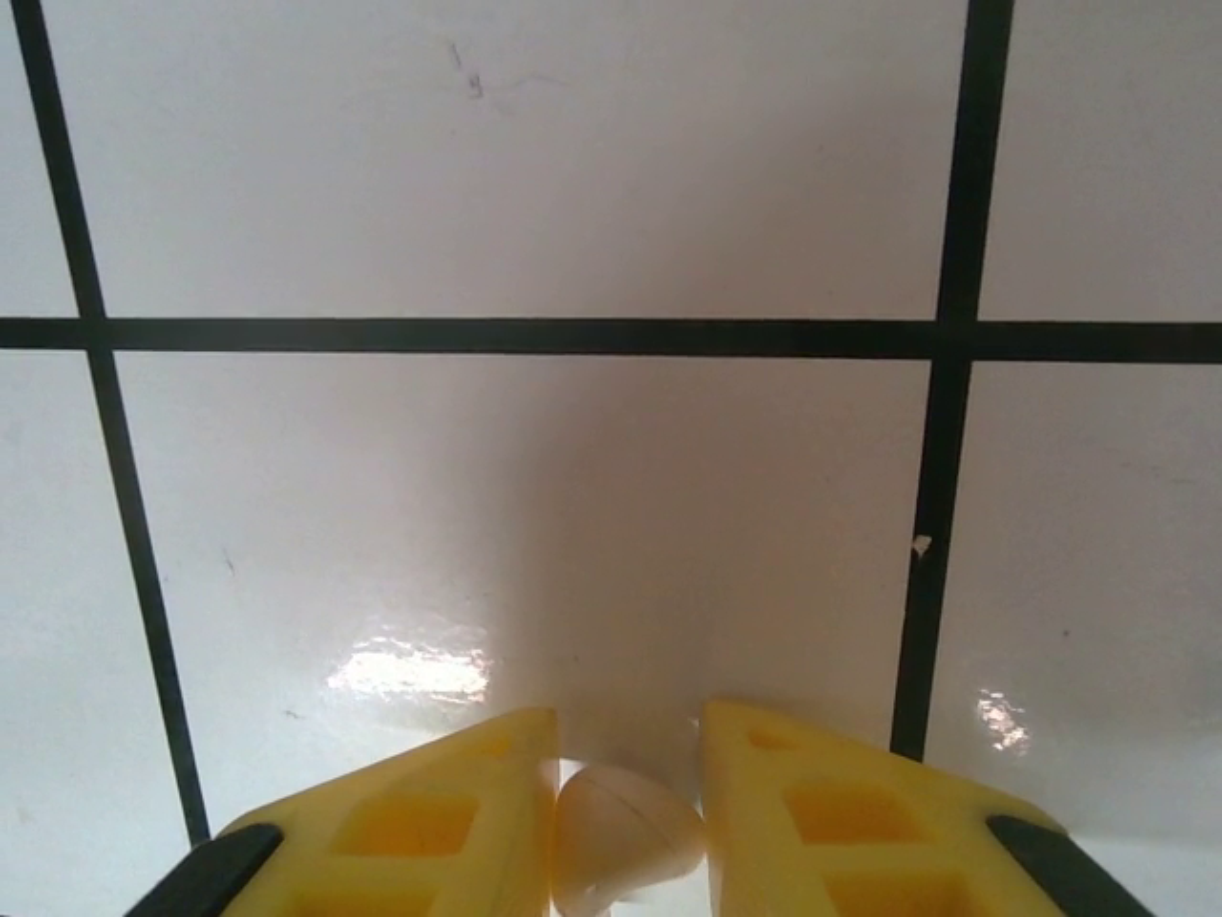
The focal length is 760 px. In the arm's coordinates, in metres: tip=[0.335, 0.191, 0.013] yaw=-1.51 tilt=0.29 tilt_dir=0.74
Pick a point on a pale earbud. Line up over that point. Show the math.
Pale earbud: pixel (621, 841)
Spot straight below the gripper: (630, 734)
Offset right in the image ≈ 0.000 m
Offset up in the image ≈ -0.010 m
Image right, in the arm's axes = (cos(yaw), sin(yaw)) = (cos(-1.51), sin(-1.51)) = (0.061, -0.998)
Image up, in the arm's axes = (-sin(yaw), cos(yaw)) = (0.998, 0.061)
Move = offset right × image right + offset up × image up = 0.000 × (0.061, -0.998) + (-0.010) × (0.998, 0.061) = (-0.010, -0.001) m
Target = tip + move = (0.335, 0.191) + (-0.010, -0.001) = (0.325, 0.190) m
Distance to move = √((-0.010)² + (-0.001)²) = 0.010 m
Lined up before moving (within 0.02 m)? 0.010 < 0.02, so yes
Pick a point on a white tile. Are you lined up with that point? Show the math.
White tile: pixel (535, 516)
Spot straight below the gripper: (630, 734)
Offset right in the image ≈ -0.010 m
Offset up in the image ≈ 0.029 m
Image right, in the arm's axes = (cos(yaw), sin(yaw)) = (cos(-1.51), sin(-1.51)) = (0.061, -0.998)
Image up, in the arm's axes = (-sin(yaw), cos(yaw)) = (0.998, 0.061)
Move = offset right × image right + offset up × image up = -0.010 × (0.061, -0.998) + 0.029 × (0.998, 0.061) = (0.028, 0.012) m
Target = tip + move = (0.335, 0.191) + (0.028, 0.012) = (0.363, 0.203) m
Distance to move = √(0.028² + 0.012²) = 0.030 m
Lined up (within 0.02 m)? 0.030 ≥ 0.02, so no
